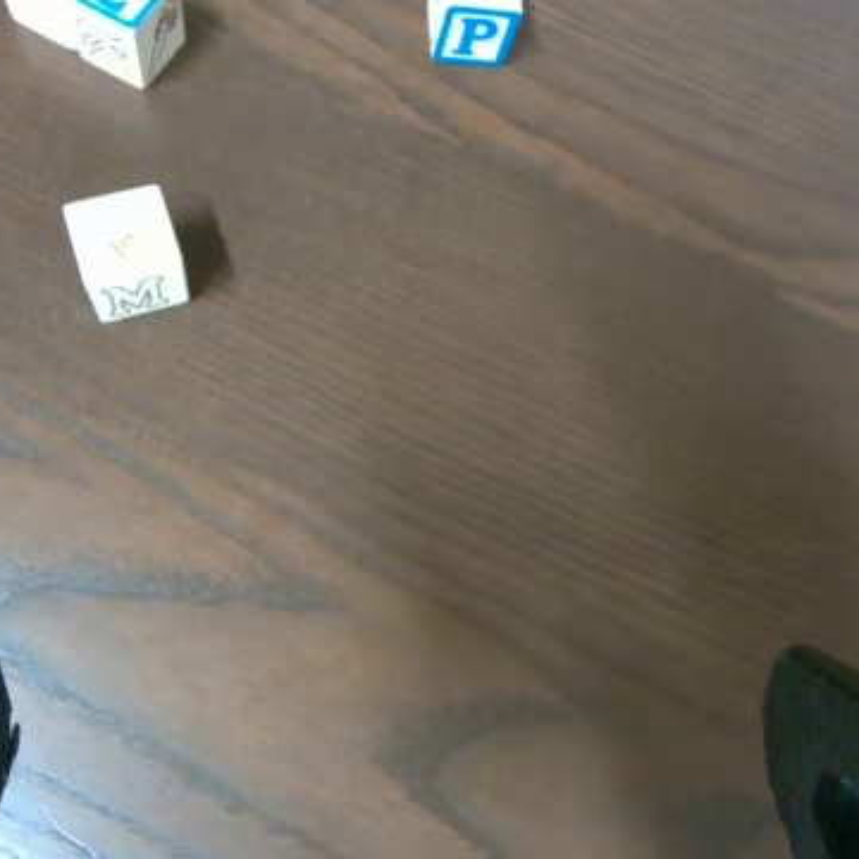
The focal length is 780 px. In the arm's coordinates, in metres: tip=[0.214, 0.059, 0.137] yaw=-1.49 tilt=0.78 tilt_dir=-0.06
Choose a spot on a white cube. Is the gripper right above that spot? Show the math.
White cube: pixel (113, 46)
Spot straight below the gripper: (308, 703)
Error right in the image ≈ -0.080 m
Error up in the image ≈ 0.219 m
Image right, in the arm's axes = (cos(yaw), sin(yaw)) = (cos(-1.49), sin(-1.49)) = (0.081, -0.997)
Image up, in the arm's axes = (-sin(yaw), cos(yaw)) = (0.997, 0.081)
Move = error right * image right + error up * image up = -0.080 * (0.081, -0.997) + 0.219 * (0.997, 0.081) = (0.212, 0.097) m
Goal = tip + move = (0.214, 0.059) + (0.212, 0.097) = (0.426, 0.156) m
Distance to move = sqrt(0.212^2 + 0.097^2) = 0.233 m
Lined up (within 0.02 m)? 0.233 >= 0.02, so no
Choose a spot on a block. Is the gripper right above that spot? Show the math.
Block: pixel (125, 242)
Spot straight below the gripper: (308, 703)
Error right in the image ≈ -0.064 m
Error up in the image ≈ 0.134 m
Image right, in the arm's axes = (cos(yaw), sin(yaw)) = (cos(-1.49), sin(-1.49)) = (0.081, -0.997)
Image up, in the arm's axes = (-sin(yaw), cos(yaw)) = (0.997, 0.081)
Move = error right * image right + error up * image up = -0.064 * (0.081, -0.997) + 0.134 * (0.997, 0.081) = (0.128, 0.075) m
Goal = tip + move = (0.214, 0.059) + (0.128, 0.075) = (0.342, 0.134) m
Distance to move = sqrt(0.128^2 + 0.075^2) = 0.148 m
Lined up (within 0.02 m)? 0.148 >= 0.02, so no
